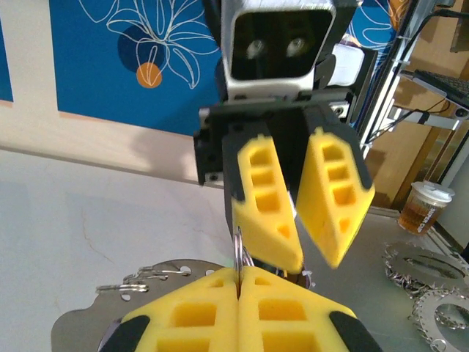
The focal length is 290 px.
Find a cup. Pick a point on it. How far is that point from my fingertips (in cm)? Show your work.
Where the fingertips would meet: pixel (239, 282), depth ≈ 9.4 cm
Cup: pixel (429, 197), depth ≈ 72.4 cm
Forward = object depth − fingertip depth = 72.4 − 9.4 = 63.0 cm
Right of the fingertips ≈ 49.1 cm
Down from the fingertips ≈ 2.1 cm
Total distance = √(forward² + right² + down²) = √(63.0² + 49.1² + 2.1²) = 79.9 cm
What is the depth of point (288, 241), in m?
0.12
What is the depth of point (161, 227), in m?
0.61
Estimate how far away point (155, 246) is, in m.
0.56
